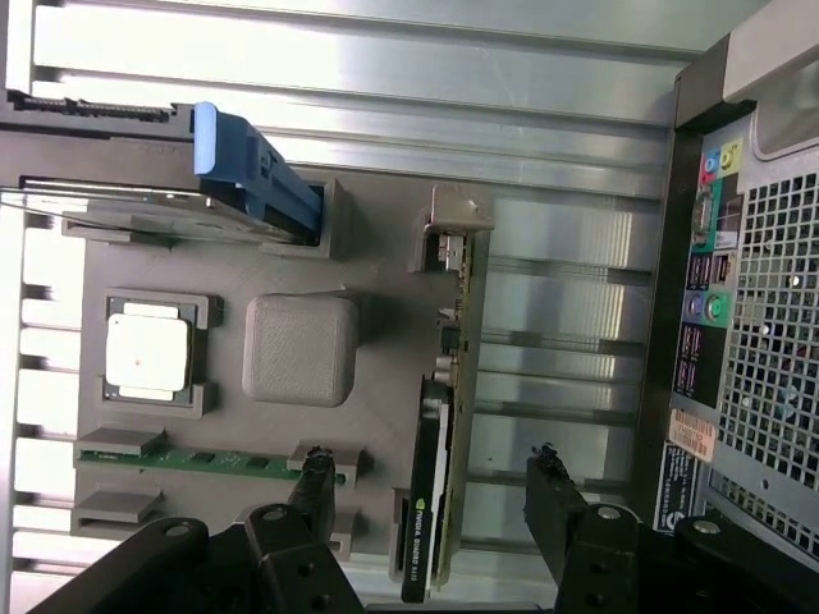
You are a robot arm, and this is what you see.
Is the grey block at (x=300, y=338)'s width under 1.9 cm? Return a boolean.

false

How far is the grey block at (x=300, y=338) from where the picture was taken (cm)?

13.3 cm

